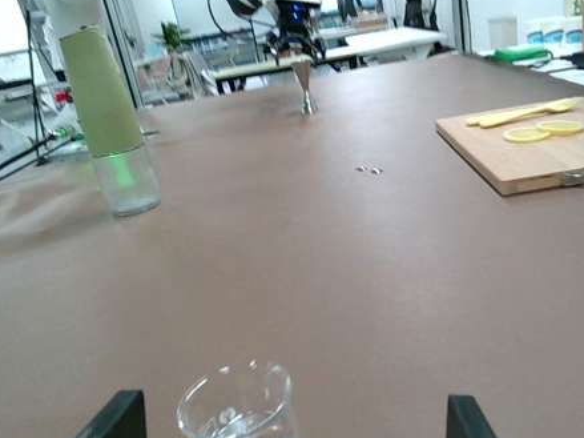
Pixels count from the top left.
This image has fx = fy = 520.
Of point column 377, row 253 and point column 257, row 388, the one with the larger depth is point column 377, row 253.
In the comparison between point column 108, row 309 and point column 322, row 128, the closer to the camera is point column 108, row 309.
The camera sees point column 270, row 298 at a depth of 411 mm.
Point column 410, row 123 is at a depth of 890 mm.
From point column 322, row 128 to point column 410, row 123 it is 173 mm.
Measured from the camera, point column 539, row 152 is 562 mm away.
